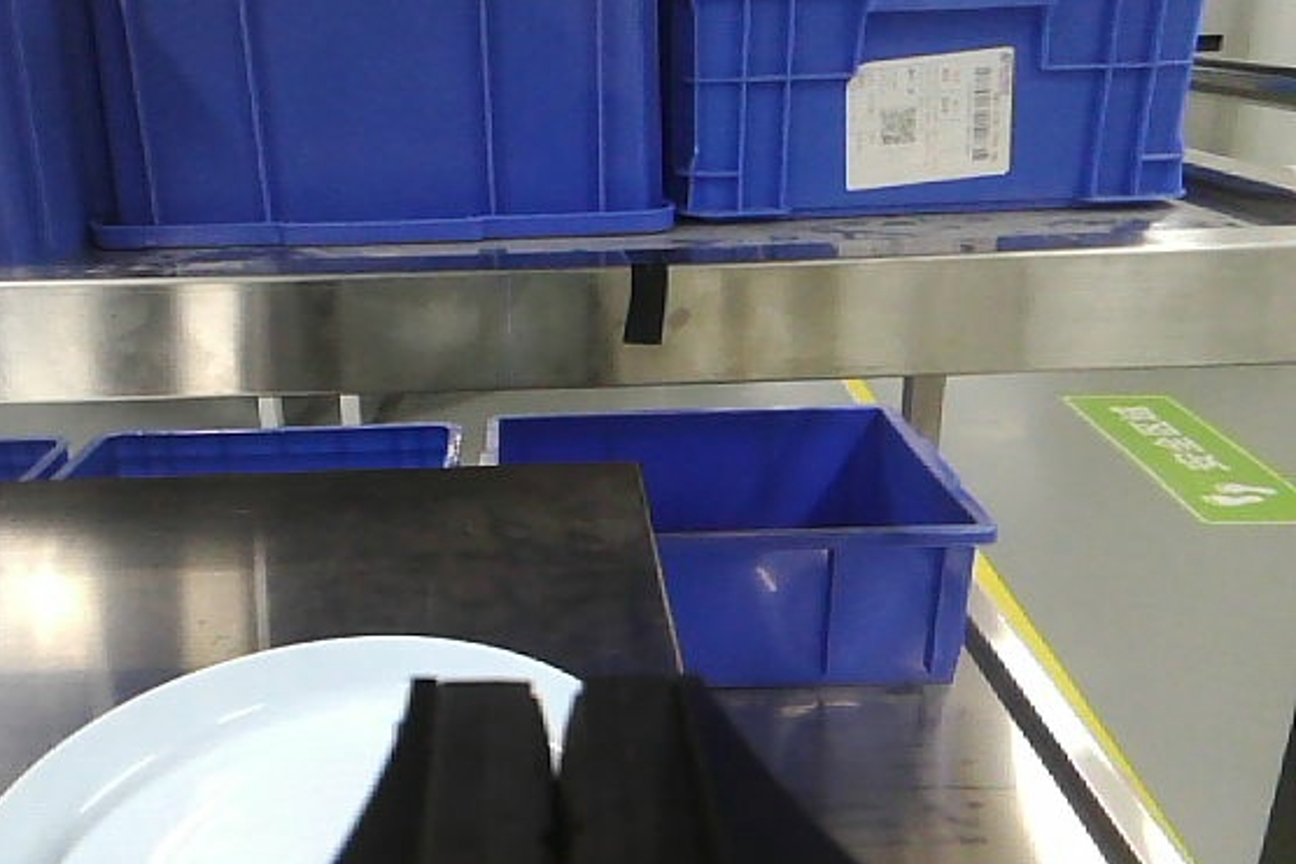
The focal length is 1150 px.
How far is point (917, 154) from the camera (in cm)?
74.1
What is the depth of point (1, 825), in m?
0.31
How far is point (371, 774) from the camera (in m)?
0.34
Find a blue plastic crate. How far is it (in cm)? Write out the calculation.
Pixel: (1045, 38)
Opposite edges: (667, 69), (1189, 69)
Size in the image = 1189 − 667 = 522 px
True size ≈ 31.9 cm
Depth = focal length × true size ÷ size in the image = 1150 × 31.9 ÷ 522 = 70.3 cm
